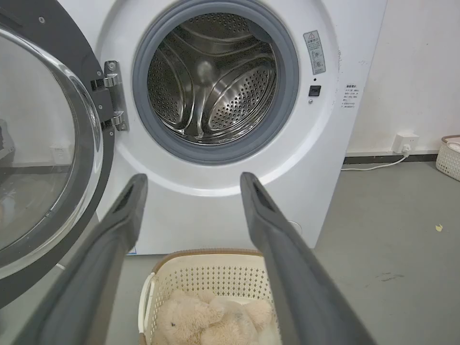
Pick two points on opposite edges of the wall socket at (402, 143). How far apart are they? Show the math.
Physical size ≈ 10.8 cm
Endpoints: (393, 143), (417, 143)
Apparent size = 417 − 393 = 24 px
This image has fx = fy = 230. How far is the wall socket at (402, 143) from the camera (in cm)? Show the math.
Depth = focal length × physical size ÷ apparent size = 230 × 10.8 ÷ 24 = 103.5 cm
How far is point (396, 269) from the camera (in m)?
0.645
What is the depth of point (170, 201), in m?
0.583
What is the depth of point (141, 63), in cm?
45.0
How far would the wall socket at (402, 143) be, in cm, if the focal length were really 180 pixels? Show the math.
Depth = focal length × physical size ÷ apparent size = 180 × 10.8 ÷ 24 = 81.0 cm
